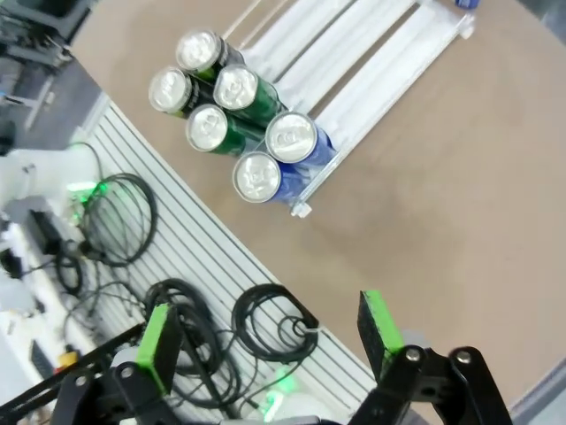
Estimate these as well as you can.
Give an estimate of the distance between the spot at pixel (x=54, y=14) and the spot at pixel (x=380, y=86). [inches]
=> The actual distance between the spot at pixel (x=54, y=14) and the spot at pixel (x=380, y=86) is close to 97.2 in.
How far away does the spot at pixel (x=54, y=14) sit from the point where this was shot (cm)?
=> The depth of the spot at pixel (x=54, y=14) is 152.5 cm.
